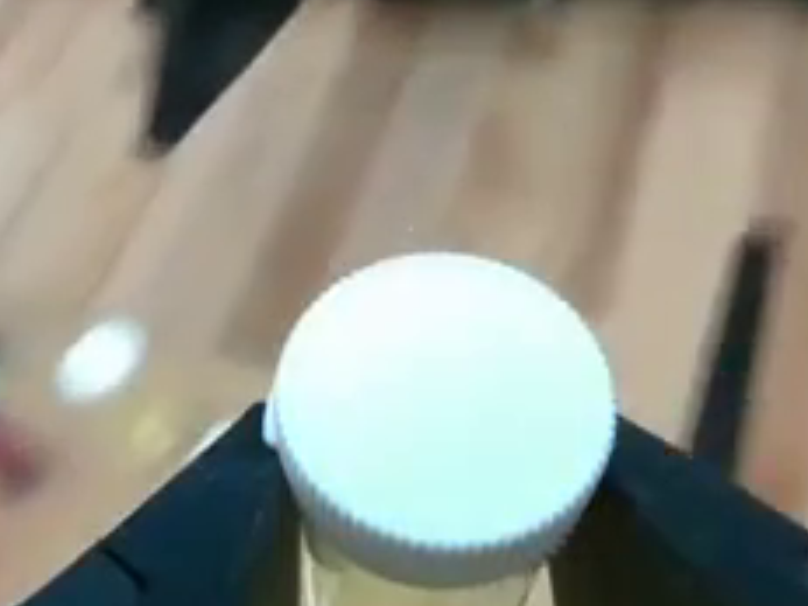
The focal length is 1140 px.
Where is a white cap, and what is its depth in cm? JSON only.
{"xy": [445, 373], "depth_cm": 8.5}
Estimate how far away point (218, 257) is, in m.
0.551
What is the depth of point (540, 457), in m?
0.081
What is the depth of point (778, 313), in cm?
46.9
